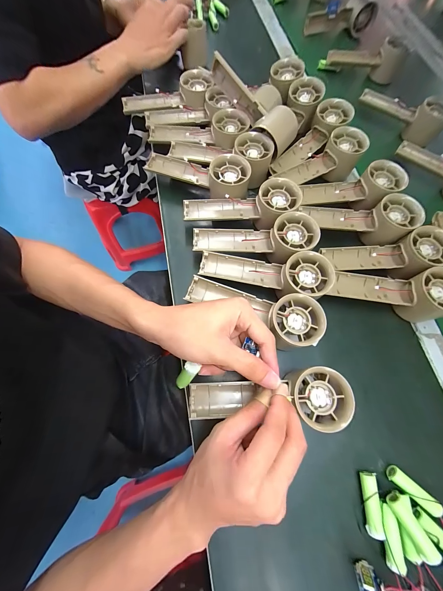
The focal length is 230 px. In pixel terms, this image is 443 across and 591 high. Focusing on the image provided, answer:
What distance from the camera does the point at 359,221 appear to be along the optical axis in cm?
31.7

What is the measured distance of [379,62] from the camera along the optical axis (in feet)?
1.506

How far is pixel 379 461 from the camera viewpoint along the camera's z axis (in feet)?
0.811

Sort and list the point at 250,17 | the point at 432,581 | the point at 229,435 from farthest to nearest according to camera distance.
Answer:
the point at 250,17, the point at 432,581, the point at 229,435

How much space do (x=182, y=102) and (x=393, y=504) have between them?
0.613 metres

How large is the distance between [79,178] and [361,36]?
0.802 meters

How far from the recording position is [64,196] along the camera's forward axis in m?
1.637

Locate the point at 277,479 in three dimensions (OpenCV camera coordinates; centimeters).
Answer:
(4.0, 13.2, 16.2)

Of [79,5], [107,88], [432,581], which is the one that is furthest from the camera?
[79,5]

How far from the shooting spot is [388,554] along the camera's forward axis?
21.2 cm

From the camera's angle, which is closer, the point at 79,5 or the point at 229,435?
the point at 229,435

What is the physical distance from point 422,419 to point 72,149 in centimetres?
86.5

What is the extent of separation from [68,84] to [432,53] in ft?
2.796

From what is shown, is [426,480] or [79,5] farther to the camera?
[79,5]

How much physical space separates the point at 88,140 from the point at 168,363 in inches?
22.61

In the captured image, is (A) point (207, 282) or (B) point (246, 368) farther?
(A) point (207, 282)

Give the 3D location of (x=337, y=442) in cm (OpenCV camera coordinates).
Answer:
(13.1, 16.8, 25.7)

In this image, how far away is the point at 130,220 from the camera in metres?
1.228

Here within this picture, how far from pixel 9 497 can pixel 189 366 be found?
204 millimetres

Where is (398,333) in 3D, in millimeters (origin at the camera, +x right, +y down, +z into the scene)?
(229, 49, 294)

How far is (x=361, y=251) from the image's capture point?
1.019ft

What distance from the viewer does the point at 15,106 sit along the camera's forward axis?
13.62 inches

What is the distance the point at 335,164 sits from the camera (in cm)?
34.4
